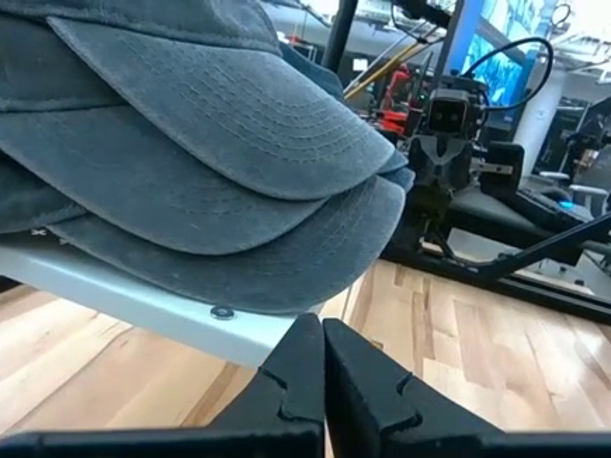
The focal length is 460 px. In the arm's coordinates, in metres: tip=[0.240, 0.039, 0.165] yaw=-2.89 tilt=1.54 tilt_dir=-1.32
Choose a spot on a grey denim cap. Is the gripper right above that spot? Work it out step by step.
Grey denim cap: at (186, 55)
Going straight down, the gripper lands: below the image
Gap right in the image: about -0.063 m
Gap up in the image: about 0.107 m
Image right, in the arm's axes = (cos(yaw), sin(yaw)) = (cos(-2.89), sin(-2.89)) = (-0.969, -0.249)
Image up, in the arm's axes = (-sin(yaw), cos(yaw)) = (0.249, -0.969)
Move = gap right * image right + gap up * image up = -0.063 * (-0.969, -0.249) + 0.107 * (0.249, -0.969) = (0.088, -0.088) m
Goal = tip + move = (0.240, 0.039) + (0.088, -0.088) = (0.328, -0.049) m
Length of the move = sqrt(0.088^2 + (-0.088)^2) = 0.124 m
Lined up (within 0.02 m)? 0.124 >= 0.02, so no
